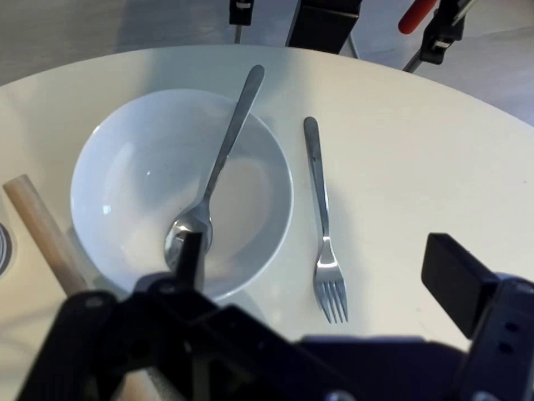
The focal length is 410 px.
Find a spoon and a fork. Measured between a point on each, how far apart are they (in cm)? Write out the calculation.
Spoon: at (230, 139), depth ≈ 34.2 cm
Fork: at (317, 167), depth ≈ 38.5 cm
Difference across the image ≈ 8.4 cm
Depth difference = 38.5 - 34.2 = 4.3 cm
Straight-line distance = √(difference across the image² + depth difference²) = √(8.4² + 4.3²) = 9.4 cm
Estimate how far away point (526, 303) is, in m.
0.106
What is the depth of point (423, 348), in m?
0.094
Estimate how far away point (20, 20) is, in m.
1.185
